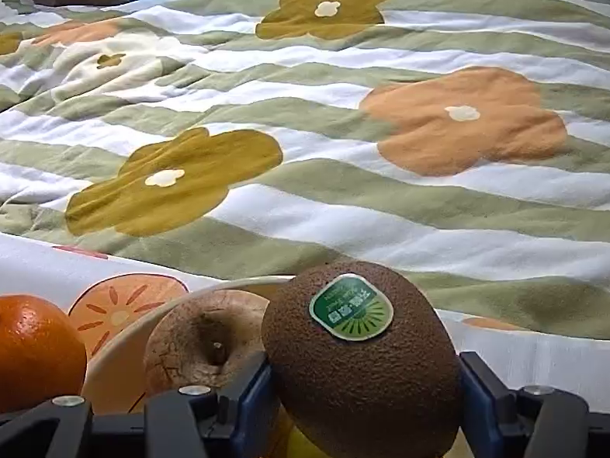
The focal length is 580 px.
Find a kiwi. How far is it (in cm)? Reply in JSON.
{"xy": [377, 402], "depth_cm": 11.7}
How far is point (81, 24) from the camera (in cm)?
119.0
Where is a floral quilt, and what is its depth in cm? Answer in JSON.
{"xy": [563, 161], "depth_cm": 69.7}
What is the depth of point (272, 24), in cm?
109.9
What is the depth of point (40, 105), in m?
0.99
